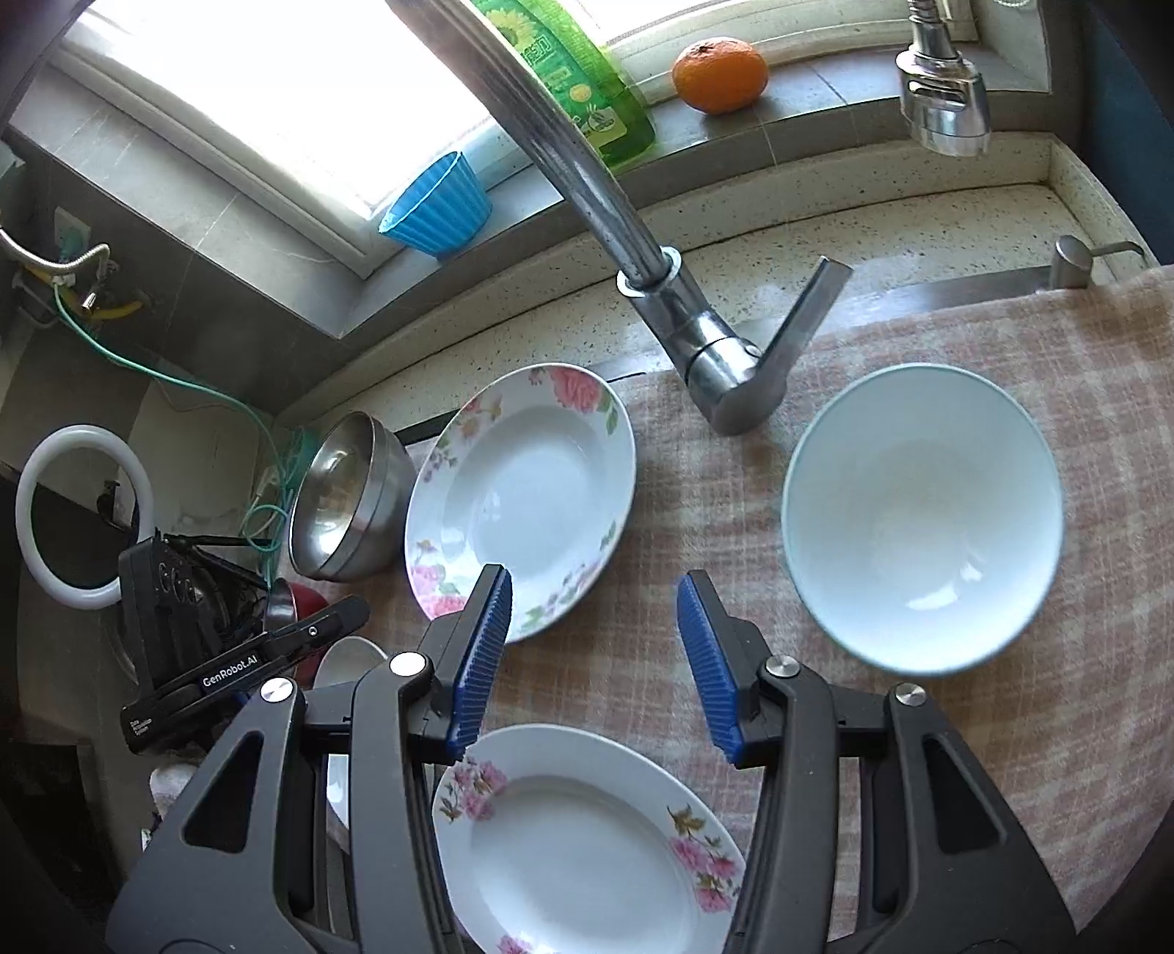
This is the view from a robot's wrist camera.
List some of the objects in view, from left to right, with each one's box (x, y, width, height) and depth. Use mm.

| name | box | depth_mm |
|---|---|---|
| stainless steel bowl | [288, 412, 127, 170] | 354 |
| blue plastic cup | [379, 151, 113, 107] | 345 |
| metal faucet | [386, 0, 466, 435] | 190 |
| white floral plate | [405, 364, 231, 277] | 299 |
| white bowl | [781, 364, 283, 311] | 151 |

